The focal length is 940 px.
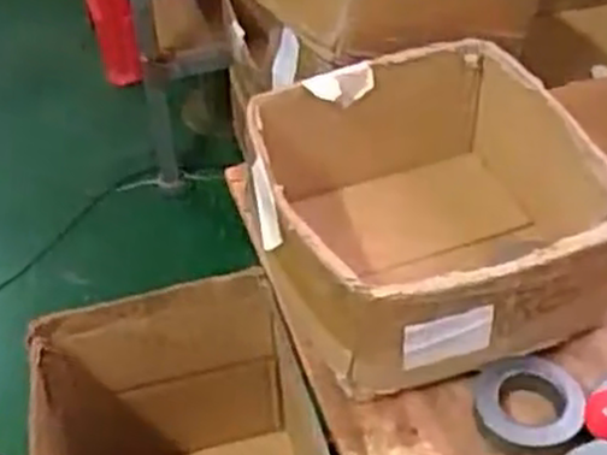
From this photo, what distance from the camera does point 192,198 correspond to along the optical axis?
2081 mm

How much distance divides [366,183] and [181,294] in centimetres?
27.3

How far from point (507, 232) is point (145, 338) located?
0.44 metres

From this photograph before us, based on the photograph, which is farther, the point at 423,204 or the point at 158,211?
the point at 158,211

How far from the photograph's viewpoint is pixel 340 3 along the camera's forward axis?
49.41 inches

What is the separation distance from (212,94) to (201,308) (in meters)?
1.20

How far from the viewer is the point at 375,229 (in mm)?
1130

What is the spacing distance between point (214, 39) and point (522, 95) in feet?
3.56

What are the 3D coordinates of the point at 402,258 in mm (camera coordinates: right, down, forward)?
(116, 36, 1106)

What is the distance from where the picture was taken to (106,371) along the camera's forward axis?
1.10 m

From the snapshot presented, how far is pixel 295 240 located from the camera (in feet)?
3.00

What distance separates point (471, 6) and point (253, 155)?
17.36 inches

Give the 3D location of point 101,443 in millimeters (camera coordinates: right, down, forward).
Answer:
(-263, 282, 1227)

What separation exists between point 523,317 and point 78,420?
1.981 feet

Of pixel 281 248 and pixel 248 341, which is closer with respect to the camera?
pixel 281 248

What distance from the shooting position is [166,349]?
43.53 inches

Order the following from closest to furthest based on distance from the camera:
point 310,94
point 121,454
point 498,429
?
1. point 498,429
2. point 310,94
3. point 121,454

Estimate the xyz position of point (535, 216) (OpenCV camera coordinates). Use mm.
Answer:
(265, -13, 1090)

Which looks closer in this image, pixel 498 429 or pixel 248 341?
pixel 498 429

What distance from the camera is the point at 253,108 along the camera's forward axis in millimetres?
1028

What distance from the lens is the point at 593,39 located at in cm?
158.2

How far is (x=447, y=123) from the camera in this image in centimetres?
113.1

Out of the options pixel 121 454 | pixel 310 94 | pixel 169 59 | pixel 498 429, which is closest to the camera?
pixel 498 429
